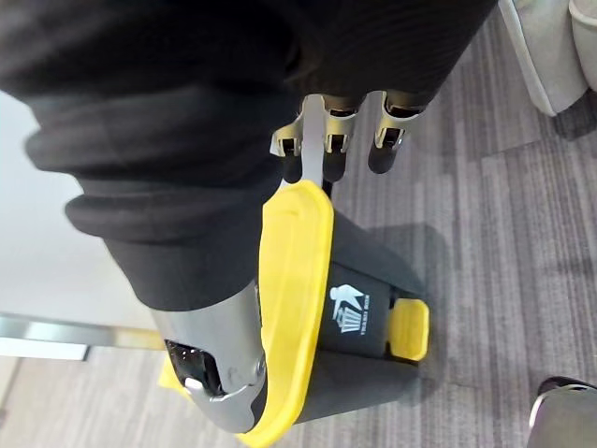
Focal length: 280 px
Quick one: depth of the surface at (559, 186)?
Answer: It's about 0.546 metres away.
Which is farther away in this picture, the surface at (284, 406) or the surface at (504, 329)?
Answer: Farther: the surface at (504, 329)
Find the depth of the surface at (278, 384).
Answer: Around 0.307 metres.
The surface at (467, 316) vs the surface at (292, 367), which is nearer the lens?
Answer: The surface at (292, 367) is closest.
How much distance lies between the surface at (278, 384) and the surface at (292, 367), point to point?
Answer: ~0.025 metres
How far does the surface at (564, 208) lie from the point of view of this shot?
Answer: Around 0.529 metres.
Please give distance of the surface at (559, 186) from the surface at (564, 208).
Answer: Roughly 0.045 metres.
